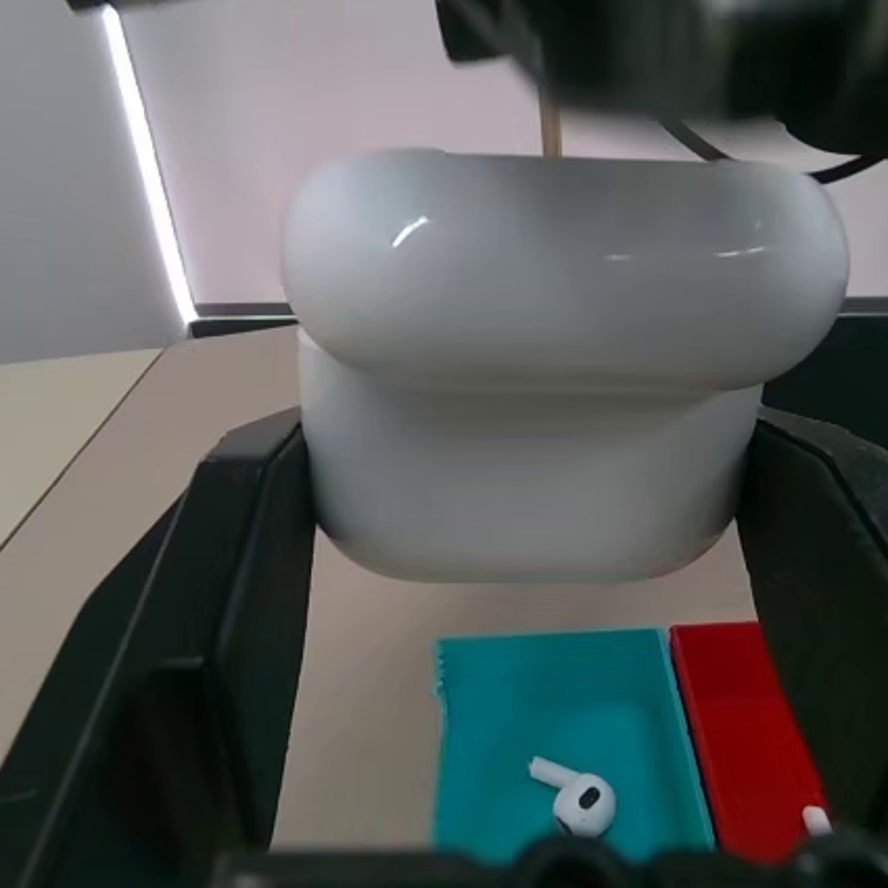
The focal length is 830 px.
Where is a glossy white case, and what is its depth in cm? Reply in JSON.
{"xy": [544, 343], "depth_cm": 7.2}
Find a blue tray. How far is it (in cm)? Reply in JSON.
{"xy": [586, 700], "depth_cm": 26.1}
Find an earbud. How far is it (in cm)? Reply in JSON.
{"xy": [586, 803], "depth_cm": 22.8}
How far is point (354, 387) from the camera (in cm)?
8.3
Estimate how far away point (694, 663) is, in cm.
25.7
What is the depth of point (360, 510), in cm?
8.9
